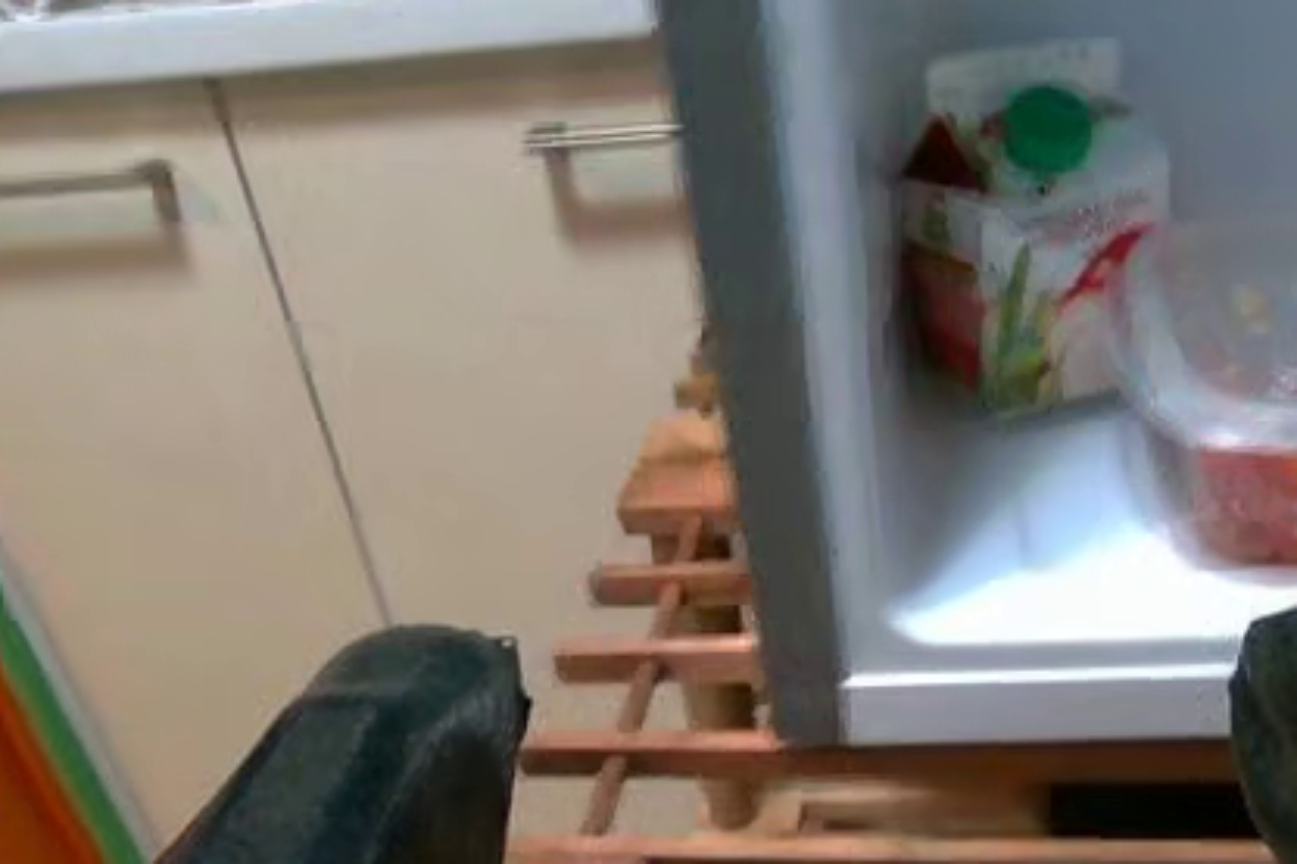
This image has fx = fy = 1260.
the green cap located at <1046, 120> grasp width - 0.027 meters
